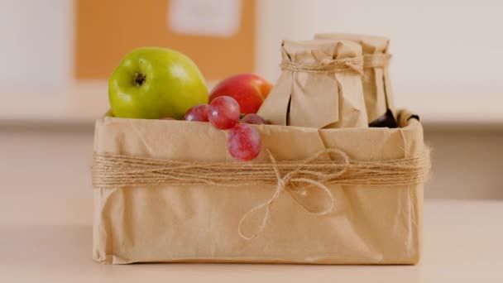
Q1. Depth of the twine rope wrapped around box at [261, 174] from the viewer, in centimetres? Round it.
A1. Approx. 97 centimetres.

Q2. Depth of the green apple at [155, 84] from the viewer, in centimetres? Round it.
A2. Approx. 107 centimetres.

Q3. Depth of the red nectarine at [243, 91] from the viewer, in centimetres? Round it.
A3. Approx. 115 centimetres.

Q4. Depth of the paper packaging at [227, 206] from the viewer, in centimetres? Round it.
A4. Approx. 97 centimetres.

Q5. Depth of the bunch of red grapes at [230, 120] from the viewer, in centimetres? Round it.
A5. Approx. 95 centimetres.

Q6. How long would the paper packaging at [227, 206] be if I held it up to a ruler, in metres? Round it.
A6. Approx. 0.25 metres.

